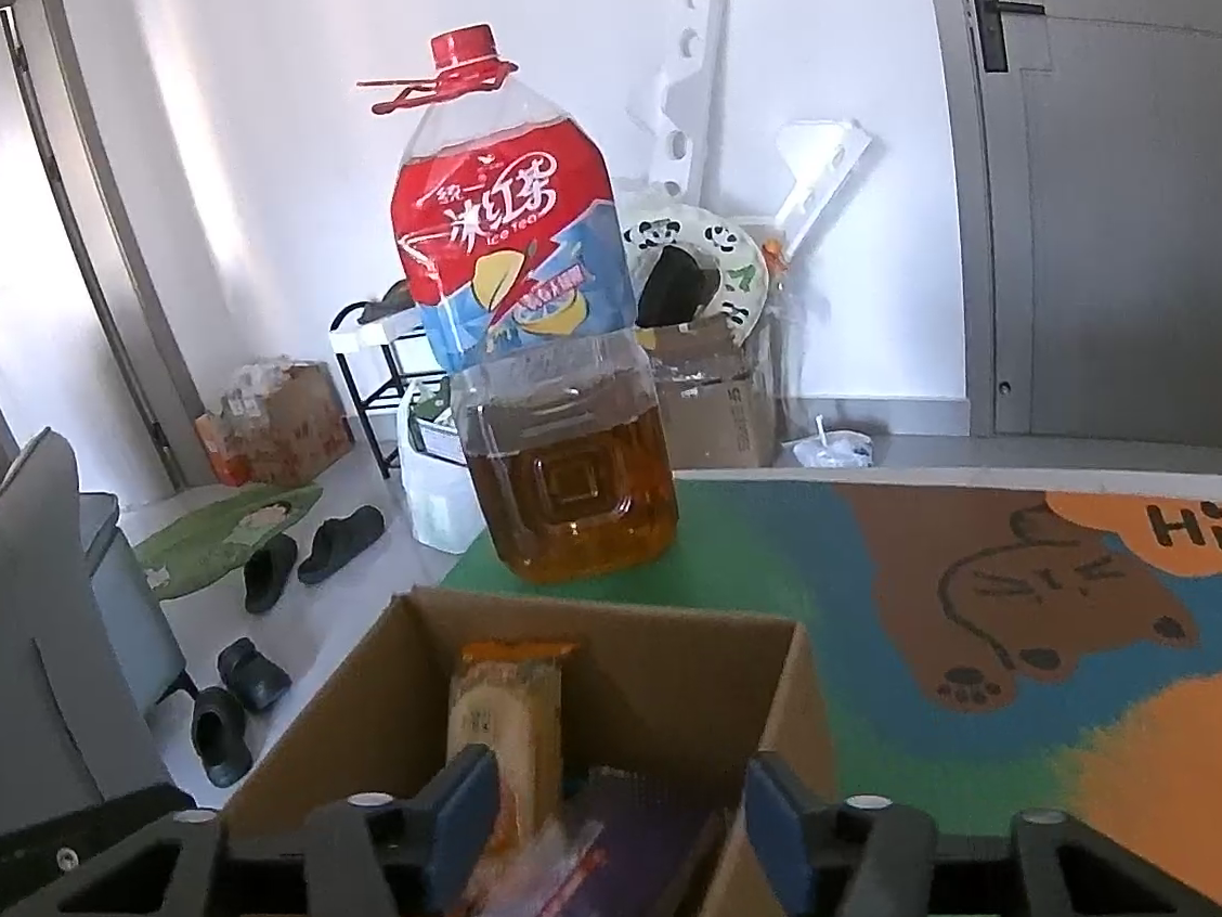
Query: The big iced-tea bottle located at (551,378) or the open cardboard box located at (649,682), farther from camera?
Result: It's the big iced-tea bottle.
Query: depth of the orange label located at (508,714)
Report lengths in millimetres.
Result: The depth is 267 mm.
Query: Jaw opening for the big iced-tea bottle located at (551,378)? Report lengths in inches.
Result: Somewhere near 4.0 in.
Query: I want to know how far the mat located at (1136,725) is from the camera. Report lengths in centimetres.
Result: That's 29.0 cm.
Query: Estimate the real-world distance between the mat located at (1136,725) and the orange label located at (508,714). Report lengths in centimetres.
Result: Approximately 26.0 cm.
